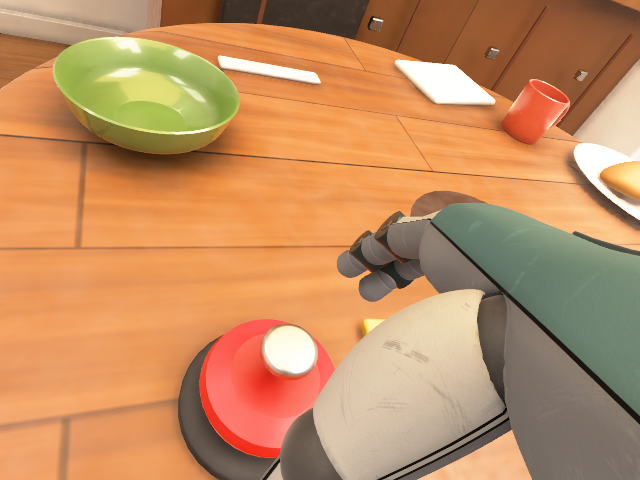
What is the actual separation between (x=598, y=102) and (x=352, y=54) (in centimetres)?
172.0

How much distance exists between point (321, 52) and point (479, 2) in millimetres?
964

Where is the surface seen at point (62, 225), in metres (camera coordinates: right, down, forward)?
(-0.216, -0.012, 0.365)

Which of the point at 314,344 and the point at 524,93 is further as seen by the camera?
the point at 524,93

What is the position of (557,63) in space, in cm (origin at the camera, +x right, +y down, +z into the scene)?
(95.8, -71.2, 175.6)

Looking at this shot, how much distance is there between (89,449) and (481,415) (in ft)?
0.89

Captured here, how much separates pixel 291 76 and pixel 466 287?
0.63 m

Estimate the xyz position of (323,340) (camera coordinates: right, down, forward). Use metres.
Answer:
(0.003, 0.086, 0.373)

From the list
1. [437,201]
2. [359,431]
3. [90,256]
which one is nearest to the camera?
[359,431]

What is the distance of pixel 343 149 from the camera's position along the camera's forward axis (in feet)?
1.94

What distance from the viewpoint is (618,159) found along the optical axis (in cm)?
87.2

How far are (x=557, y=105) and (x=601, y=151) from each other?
0.20 meters

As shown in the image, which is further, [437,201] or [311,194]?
[437,201]

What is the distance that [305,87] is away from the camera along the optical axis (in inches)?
26.60

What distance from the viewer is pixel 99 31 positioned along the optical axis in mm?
1844

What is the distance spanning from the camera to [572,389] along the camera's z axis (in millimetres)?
59

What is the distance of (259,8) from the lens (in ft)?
4.00

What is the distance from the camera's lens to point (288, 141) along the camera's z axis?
56.0 centimetres

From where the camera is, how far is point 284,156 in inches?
21.05

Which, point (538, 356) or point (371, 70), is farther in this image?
point (371, 70)

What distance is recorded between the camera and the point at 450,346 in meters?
0.08

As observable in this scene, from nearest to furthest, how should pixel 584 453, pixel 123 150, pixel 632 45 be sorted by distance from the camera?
1. pixel 584 453
2. pixel 123 150
3. pixel 632 45

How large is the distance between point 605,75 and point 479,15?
79.8 centimetres
